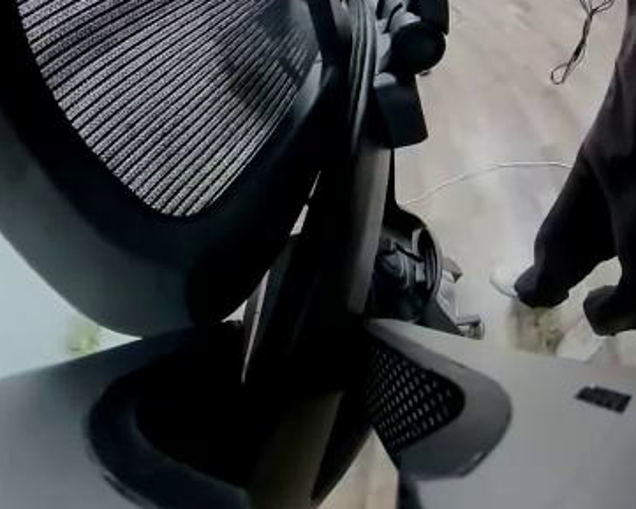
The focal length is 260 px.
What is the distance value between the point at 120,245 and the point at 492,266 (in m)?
1.118

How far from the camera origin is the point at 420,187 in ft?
4.048

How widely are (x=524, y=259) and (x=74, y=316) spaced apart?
152.9 cm

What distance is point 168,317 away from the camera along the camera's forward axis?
0.090m

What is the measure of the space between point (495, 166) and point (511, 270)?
0.473 metres

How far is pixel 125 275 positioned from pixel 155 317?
22 mm

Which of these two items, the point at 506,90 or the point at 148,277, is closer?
the point at 148,277

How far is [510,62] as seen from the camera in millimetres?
1120

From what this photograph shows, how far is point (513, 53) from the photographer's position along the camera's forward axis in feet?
3.681

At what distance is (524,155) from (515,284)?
569 mm

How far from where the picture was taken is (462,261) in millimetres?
1007

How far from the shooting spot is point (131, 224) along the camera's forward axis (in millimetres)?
69

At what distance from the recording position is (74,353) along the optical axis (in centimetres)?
64.4

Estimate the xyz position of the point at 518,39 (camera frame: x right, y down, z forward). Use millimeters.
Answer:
(1341, -1260, 1121)

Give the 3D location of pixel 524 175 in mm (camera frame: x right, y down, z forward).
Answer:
(872, -283, 941)

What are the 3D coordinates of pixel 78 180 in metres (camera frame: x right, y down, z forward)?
(-0.066, -0.017, 0.055)

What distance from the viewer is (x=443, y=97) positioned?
52.44 inches

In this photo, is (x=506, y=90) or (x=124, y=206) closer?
(x=124, y=206)

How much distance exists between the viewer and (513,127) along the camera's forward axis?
3.347ft

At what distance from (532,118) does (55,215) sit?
1.552 metres
